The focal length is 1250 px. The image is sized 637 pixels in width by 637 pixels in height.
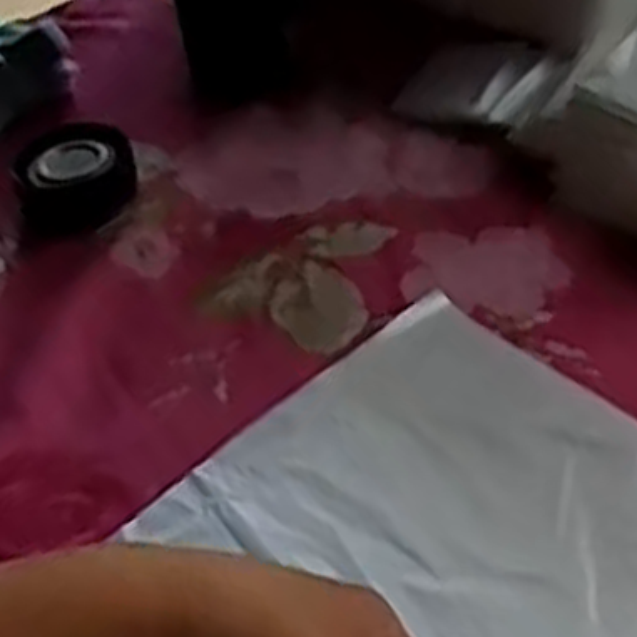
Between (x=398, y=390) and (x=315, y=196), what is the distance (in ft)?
0.536

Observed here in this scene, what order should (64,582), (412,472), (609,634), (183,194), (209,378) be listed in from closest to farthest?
(64,582) < (609,634) < (412,472) < (209,378) < (183,194)

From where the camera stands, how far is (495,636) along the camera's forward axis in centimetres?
48.2

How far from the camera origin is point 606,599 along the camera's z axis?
48.9 cm

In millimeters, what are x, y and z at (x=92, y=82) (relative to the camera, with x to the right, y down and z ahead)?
(-144, -151, 812)

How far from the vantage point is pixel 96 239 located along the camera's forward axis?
2.246 ft

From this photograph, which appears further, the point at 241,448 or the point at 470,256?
the point at 470,256

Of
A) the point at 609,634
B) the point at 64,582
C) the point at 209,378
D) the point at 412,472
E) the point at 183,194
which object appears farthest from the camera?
the point at 183,194

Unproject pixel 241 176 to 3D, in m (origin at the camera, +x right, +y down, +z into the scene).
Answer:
(-0.043, -0.081, 0.716)

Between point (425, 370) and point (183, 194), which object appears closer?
point (425, 370)

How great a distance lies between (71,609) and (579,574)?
21.5 cm

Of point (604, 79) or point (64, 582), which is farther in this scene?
point (604, 79)

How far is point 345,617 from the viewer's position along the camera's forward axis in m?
0.423

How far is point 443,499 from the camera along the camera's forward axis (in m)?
0.533

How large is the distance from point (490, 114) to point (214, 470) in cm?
28.7

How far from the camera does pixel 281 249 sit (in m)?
0.677

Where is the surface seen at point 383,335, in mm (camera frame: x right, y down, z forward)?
(32, 8, 614)

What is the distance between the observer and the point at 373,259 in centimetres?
66.2

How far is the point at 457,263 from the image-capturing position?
65.2 cm

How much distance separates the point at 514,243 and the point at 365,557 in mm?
217

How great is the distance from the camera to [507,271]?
64.4 centimetres

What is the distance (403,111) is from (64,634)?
447 mm

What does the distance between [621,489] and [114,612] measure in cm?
23.9
